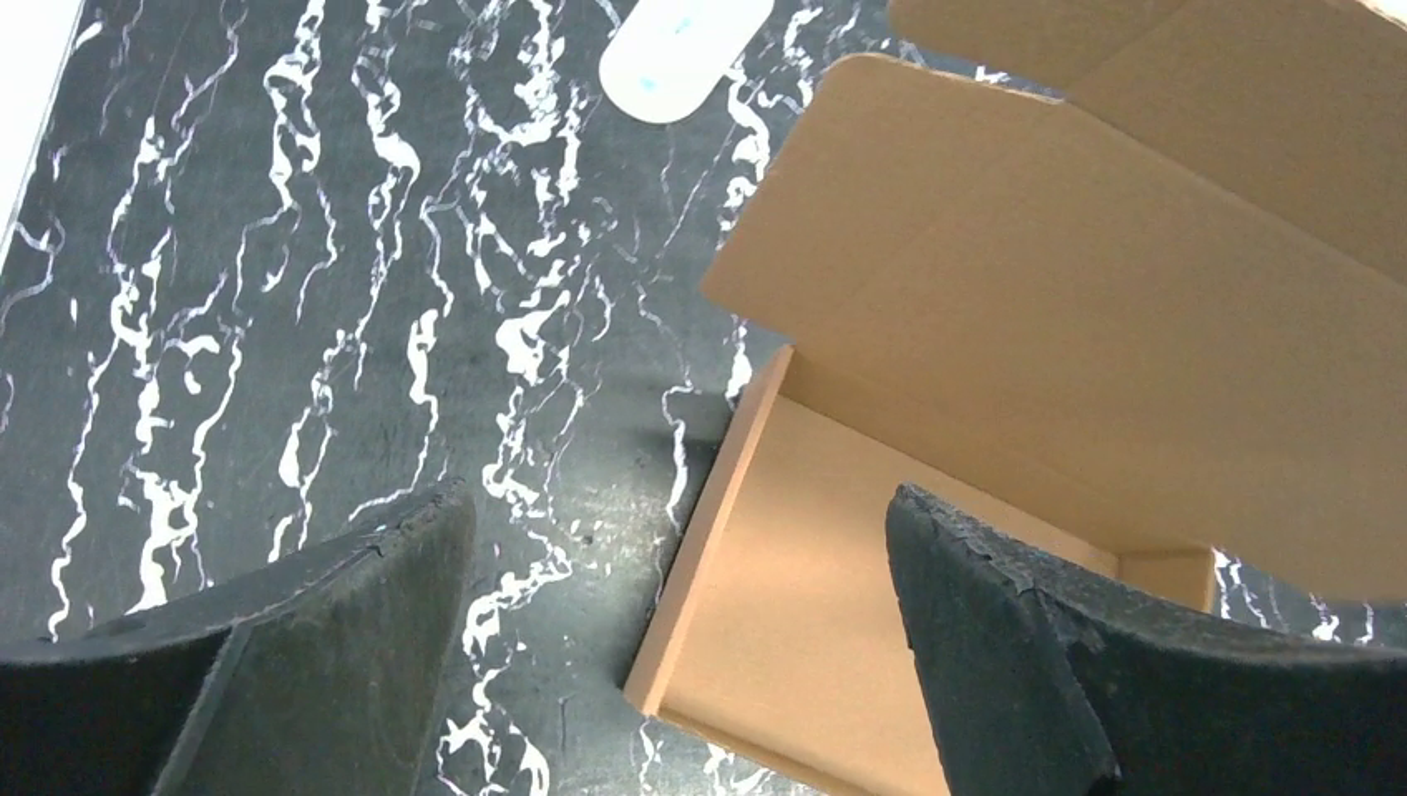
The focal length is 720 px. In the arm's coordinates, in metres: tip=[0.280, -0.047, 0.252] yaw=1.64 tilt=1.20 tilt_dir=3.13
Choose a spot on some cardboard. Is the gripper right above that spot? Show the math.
Cardboard: pixel (1077, 282)
Going straight down, the gripper lands at: (586, 579)
Gap right in the picture ~ 0.139 m
Gap up in the picture ~ 0.082 m
Picture right, in the arm's axes = (cos(yaw), sin(yaw)) = (cos(1.64), sin(1.64)) = (-0.069, 0.998)
Picture up, in the arm's axes = (-sin(yaw), cos(yaw)) = (-0.998, -0.069)
Move = gap right * picture right + gap up * picture up = 0.139 * (-0.069, 0.998) + 0.082 * (-0.998, -0.069) = (-0.091, 0.133) m
New position = tip + move = (0.280, -0.047) + (-0.091, 0.133) = (0.189, 0.086) m
Length of the move = sqrt((-0.091)**2 + 0.133**2) = 0.161 m
Lined up (within 0.02 m)? 0.161 >= 0.02, so no
